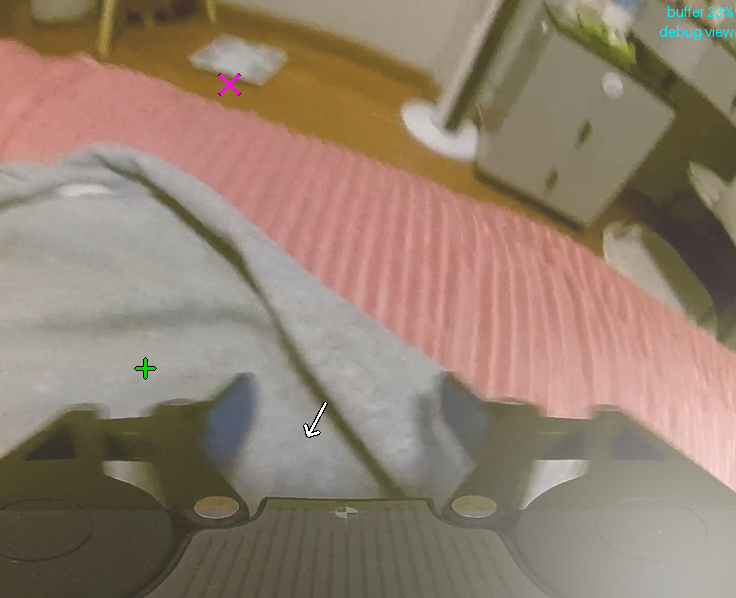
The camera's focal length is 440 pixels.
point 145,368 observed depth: 16.8 cm.
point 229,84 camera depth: 120.5 cm.
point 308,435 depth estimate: 17.6 cm.
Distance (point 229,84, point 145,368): 130.0 cm.
